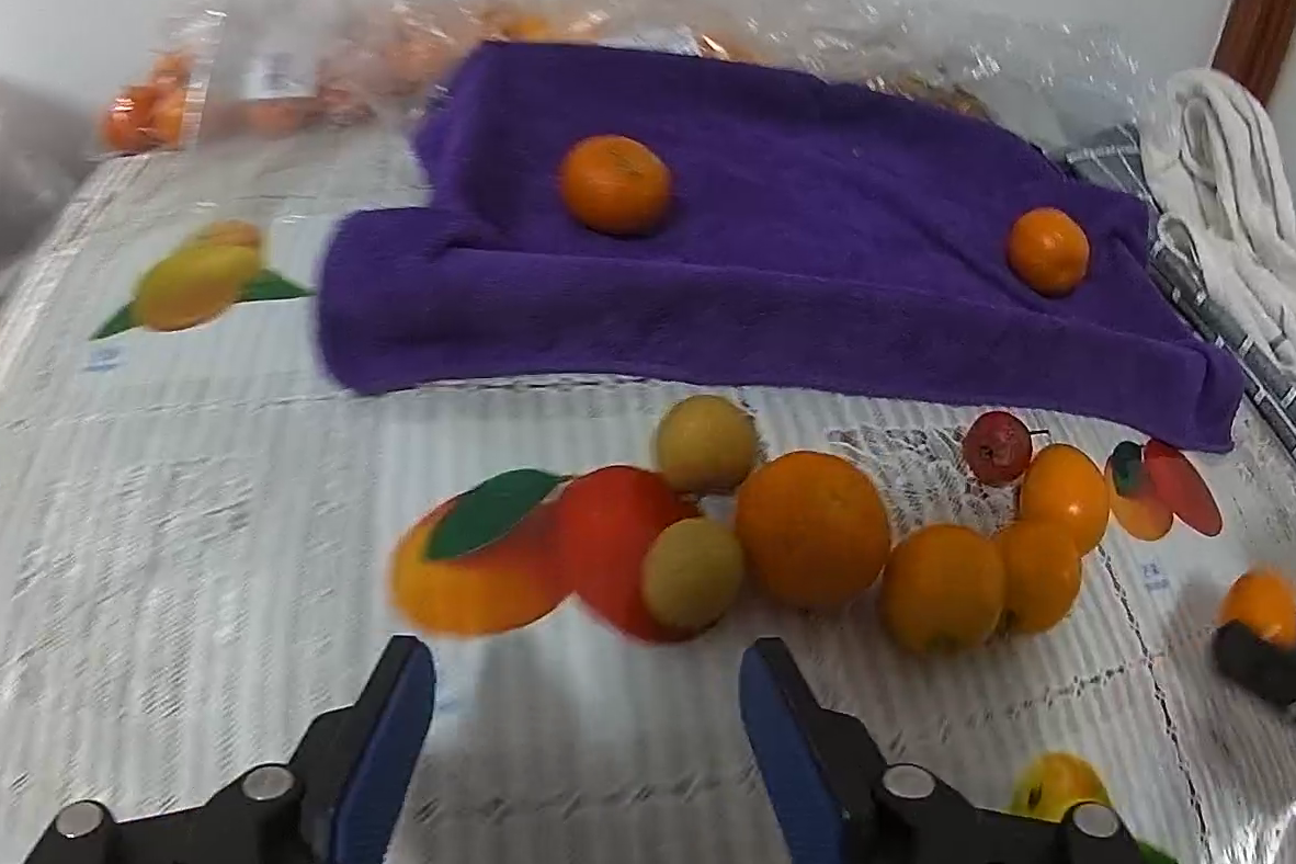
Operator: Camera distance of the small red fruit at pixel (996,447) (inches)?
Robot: Somewhere near 7.4 in.
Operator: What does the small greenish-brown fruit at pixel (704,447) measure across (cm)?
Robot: I'd say 2.7 cm.
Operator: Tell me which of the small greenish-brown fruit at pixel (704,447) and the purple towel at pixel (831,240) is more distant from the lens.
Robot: The purple towel is farther.
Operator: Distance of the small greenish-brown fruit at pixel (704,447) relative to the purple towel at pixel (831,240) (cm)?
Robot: Around 15.1 cm.
